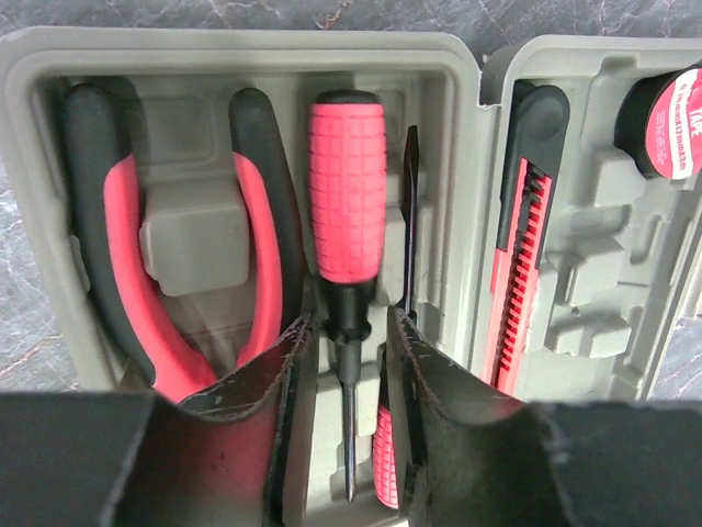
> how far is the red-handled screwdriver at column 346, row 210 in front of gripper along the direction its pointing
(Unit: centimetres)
1.1 centimetres
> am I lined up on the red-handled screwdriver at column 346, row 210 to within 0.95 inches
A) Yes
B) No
B) No
